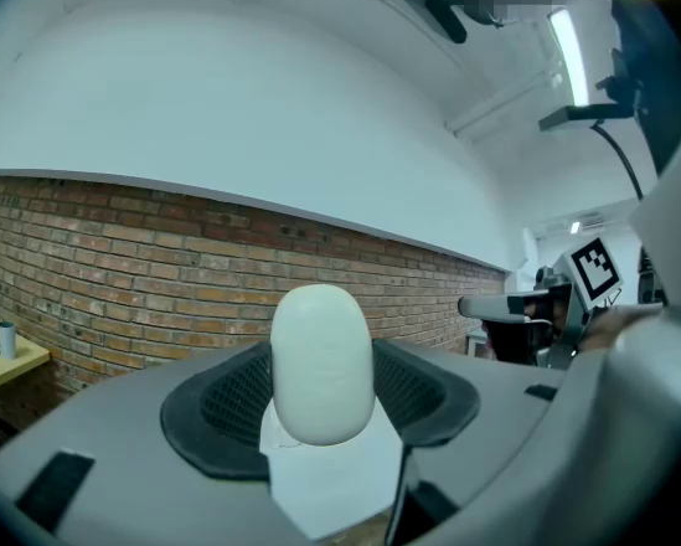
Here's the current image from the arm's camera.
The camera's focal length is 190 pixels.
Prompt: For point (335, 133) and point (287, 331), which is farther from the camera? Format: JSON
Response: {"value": "point (335, 133)"}

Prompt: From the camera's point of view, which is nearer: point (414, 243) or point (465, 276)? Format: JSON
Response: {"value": "point (414, 243)"}

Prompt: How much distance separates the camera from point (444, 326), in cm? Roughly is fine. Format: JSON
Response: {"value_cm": 138}

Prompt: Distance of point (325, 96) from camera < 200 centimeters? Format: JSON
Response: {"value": true}

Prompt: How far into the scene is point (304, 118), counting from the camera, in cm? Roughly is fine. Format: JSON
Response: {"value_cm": 66}

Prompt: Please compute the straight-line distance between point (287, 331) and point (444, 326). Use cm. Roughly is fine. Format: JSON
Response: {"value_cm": 159}

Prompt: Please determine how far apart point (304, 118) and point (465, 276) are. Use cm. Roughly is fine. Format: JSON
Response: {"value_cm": 184}

